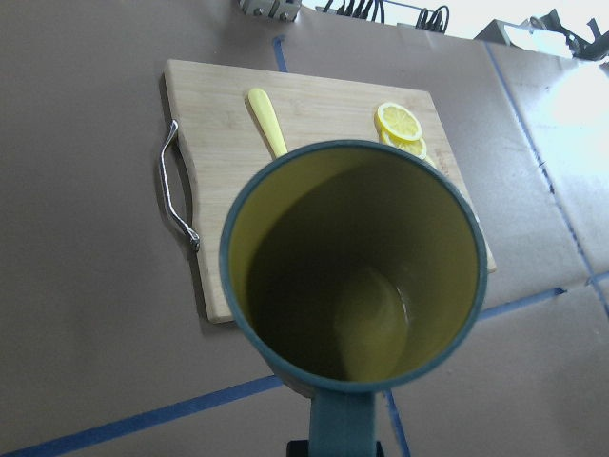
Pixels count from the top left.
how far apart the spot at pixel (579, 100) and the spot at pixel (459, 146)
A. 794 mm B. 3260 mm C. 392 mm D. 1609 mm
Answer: C
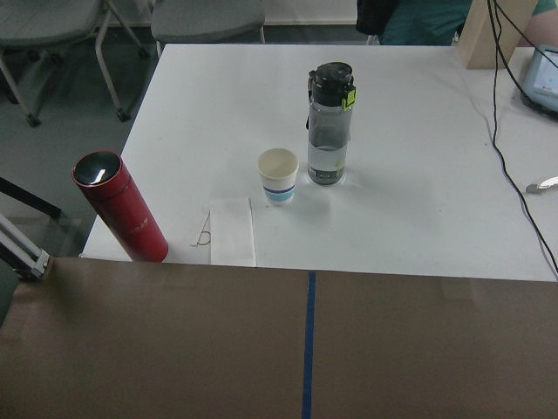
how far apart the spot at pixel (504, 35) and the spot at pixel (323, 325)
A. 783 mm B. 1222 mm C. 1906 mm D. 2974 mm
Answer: A
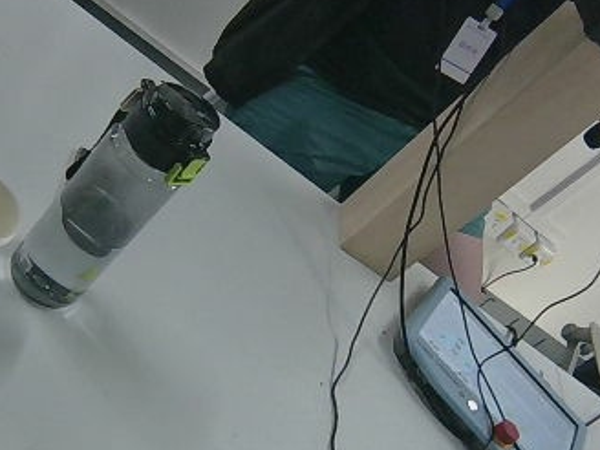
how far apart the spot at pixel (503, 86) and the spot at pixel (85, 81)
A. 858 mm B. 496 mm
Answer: B
